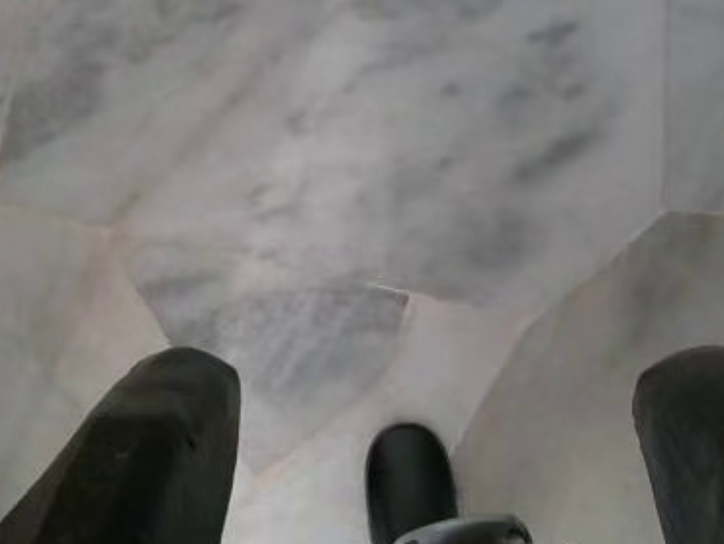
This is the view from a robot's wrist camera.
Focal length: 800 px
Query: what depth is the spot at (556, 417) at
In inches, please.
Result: 24.4
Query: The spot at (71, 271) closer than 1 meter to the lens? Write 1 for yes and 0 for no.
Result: 1
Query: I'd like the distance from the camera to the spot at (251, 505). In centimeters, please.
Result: 62.3
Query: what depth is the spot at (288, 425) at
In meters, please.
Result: 0.630
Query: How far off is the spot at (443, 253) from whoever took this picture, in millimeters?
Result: 637
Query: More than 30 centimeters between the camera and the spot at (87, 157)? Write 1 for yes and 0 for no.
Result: 1
